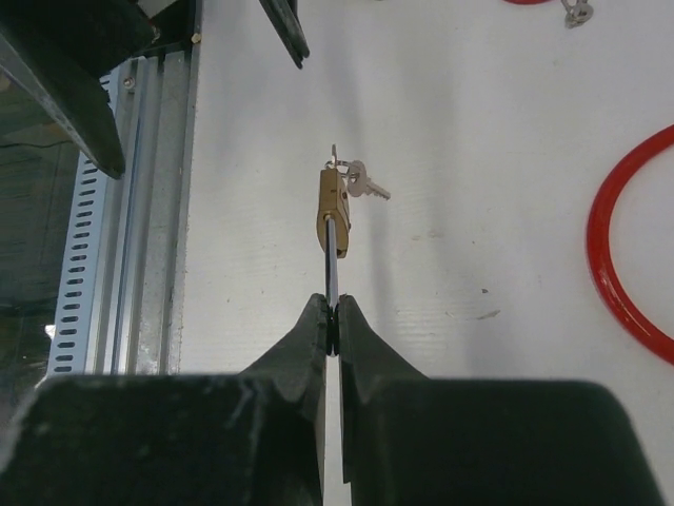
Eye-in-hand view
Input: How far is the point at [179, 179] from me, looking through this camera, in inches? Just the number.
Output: 14.3
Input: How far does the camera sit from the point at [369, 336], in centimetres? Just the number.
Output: 10.2
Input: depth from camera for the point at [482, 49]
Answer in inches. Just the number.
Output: 12.8
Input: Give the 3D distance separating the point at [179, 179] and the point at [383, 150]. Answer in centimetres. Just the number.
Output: 18.3
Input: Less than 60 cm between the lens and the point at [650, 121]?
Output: yes
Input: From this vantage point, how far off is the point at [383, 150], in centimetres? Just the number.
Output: 32.3
